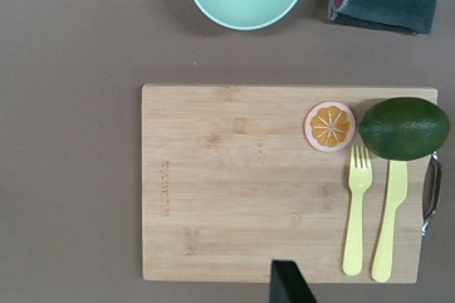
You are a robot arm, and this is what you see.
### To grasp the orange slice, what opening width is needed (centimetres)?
5.6 centimetres.

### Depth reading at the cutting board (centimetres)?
56.6 centimetres.

